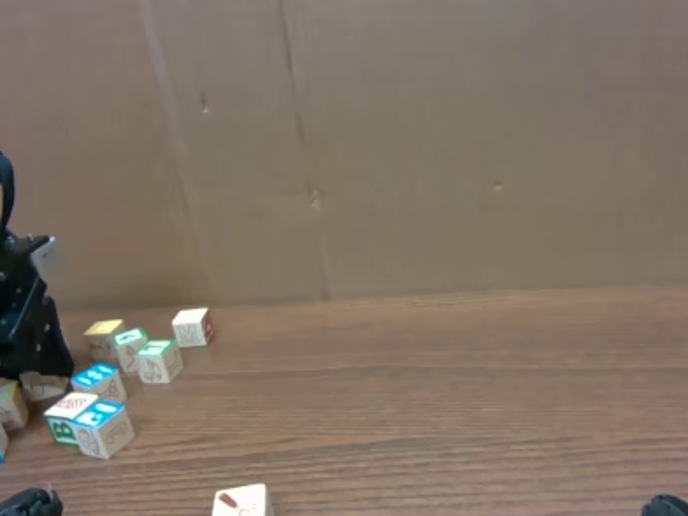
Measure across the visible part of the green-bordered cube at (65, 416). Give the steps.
True size ~ 3.7 cm
Endpoints: (56, 439), (76, 394)
Size in pixels = sqrt((76 - 56)**2 + (439 - 394)**2) = 49 px
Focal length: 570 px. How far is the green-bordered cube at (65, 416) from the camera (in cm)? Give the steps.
Depth = focal length * true size / size in pixels = 570 * 3.7 / 49 = 43.0 cm
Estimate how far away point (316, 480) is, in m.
0.381
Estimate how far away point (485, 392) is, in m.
0.448
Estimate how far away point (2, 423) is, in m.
0.477
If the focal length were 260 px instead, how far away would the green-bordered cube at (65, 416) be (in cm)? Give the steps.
Depth = focal length * true size / size in pixels = 260 * 3.7 / 49 = 19.6 cm
